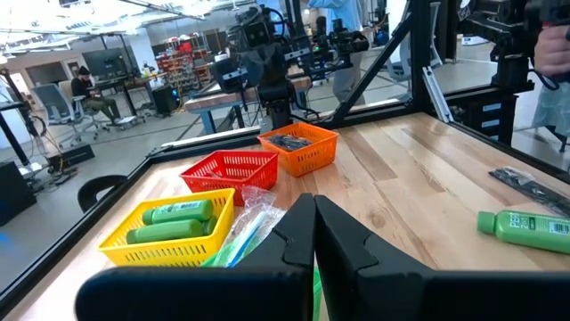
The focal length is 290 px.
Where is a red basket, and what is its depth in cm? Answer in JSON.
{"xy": [230, 168], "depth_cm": 58.0}
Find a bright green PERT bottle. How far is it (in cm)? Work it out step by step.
Location: (537, 231)
Endpoints: (521, 245), (527, 213)
Apparent span = √((527 - 521)² + (245 - 213)²) = 33 px
Physical span ≈ 3.3 cm
Depth = focal length · physical span / apparent span = 290 · 3.3 / 33 = 29.0 cm
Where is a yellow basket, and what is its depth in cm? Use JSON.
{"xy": [184, 252], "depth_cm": 33.9}
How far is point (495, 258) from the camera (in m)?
0.287
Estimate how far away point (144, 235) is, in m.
0.363
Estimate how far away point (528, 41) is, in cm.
66.4
